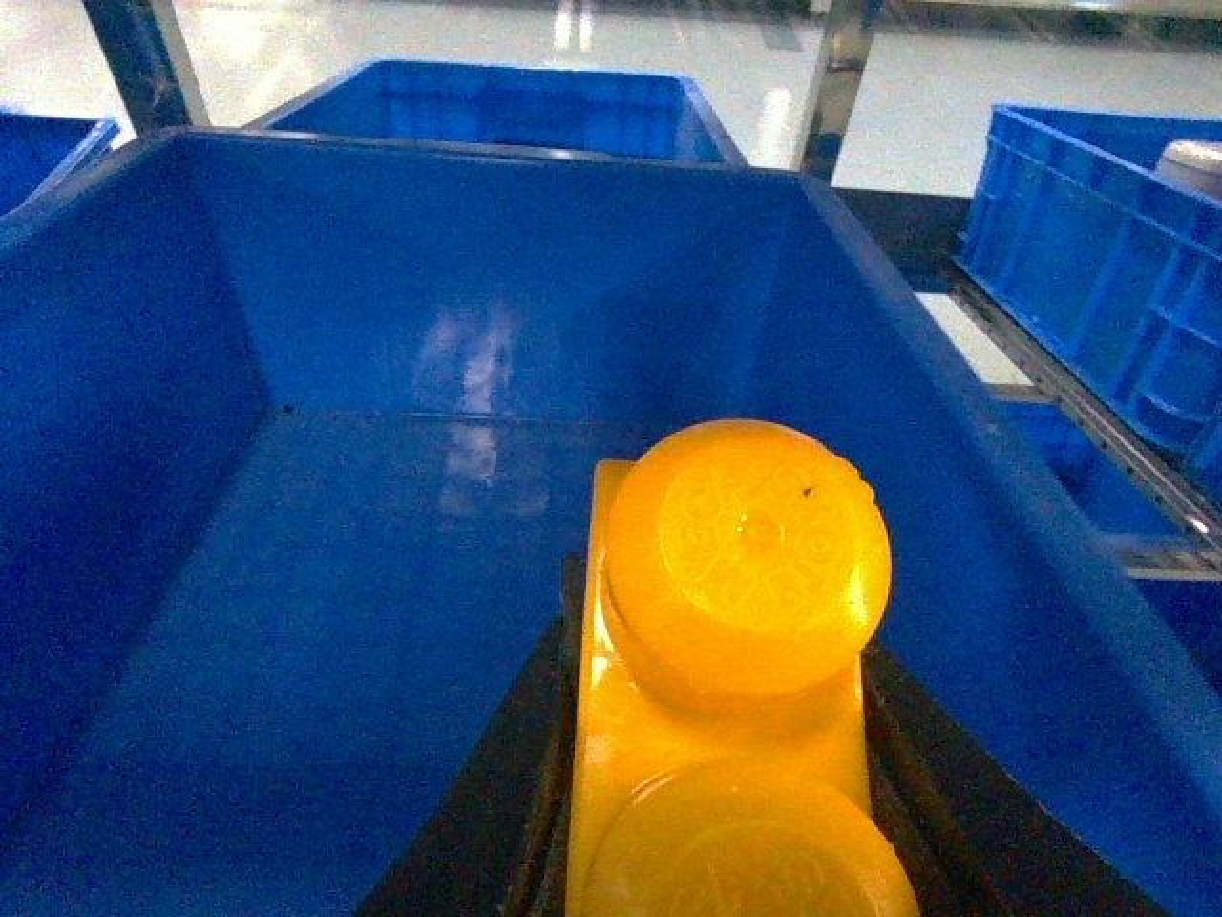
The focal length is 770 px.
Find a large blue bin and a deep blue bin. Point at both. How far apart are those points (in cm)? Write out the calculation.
Large blue bin: pixel (319, 386), depth ~ 48.7 cm
Deep blue bin: pixel (646, 115), depth ~ 80.0 cm
Offset across the image ~ 38.7 cm
Depth offset = 80.0 - 48.7 = 31.3 cm
Distance = sqrt(offset across the image**2 + depth offset**2) = sqrt(38.7**2 + 31.3**2) = 49.8 cm
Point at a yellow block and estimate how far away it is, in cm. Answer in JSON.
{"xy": [739, 574], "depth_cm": 6.9}
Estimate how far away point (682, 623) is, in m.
0.069
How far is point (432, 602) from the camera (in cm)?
38.6
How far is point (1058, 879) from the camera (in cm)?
6.3
